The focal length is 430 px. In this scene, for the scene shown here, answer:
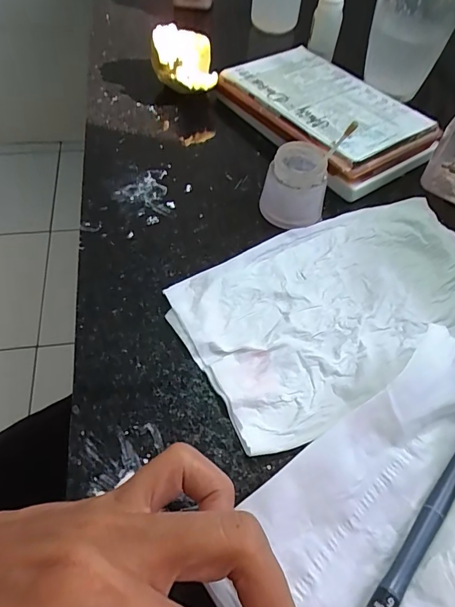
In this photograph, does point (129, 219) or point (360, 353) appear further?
point (129, 219)

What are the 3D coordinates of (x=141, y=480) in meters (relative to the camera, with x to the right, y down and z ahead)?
(-0.031, 0.063, 0.152)

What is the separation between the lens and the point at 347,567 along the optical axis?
6.43 inches

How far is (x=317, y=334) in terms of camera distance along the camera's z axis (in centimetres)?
22.3

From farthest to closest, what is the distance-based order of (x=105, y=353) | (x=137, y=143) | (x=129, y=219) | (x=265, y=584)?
1. (x=137, y=143)
2. (x=129, y=219)
3. (x=105, y=353)
4. (x=265, y=584)

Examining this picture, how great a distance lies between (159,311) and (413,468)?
14.0cm

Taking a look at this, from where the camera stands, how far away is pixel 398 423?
0.180m

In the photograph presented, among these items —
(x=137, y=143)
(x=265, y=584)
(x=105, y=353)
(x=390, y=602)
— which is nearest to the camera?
(x=265, y=584)

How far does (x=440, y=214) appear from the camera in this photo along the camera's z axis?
0.282 meters

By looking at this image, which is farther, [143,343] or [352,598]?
[143,343]

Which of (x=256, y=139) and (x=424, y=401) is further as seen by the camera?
(x=256, y=139)

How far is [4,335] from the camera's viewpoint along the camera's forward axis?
1645 millimetres

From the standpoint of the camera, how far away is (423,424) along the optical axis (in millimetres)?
187

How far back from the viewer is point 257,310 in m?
0.231

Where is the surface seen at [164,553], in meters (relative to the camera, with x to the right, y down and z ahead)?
(-0.018, 0.073, 0.125)

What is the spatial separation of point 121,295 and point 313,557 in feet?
0.503

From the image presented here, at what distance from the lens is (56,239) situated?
54.59 inches

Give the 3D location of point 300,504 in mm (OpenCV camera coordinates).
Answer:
(28, 76, 161)

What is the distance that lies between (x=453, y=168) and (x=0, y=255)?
1412 millimetres

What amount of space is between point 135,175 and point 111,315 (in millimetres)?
113

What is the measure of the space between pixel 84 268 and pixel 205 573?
0.172 m

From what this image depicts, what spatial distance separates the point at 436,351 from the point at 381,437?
4.7 centimetres

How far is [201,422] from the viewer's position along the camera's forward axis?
19.5 centimetres
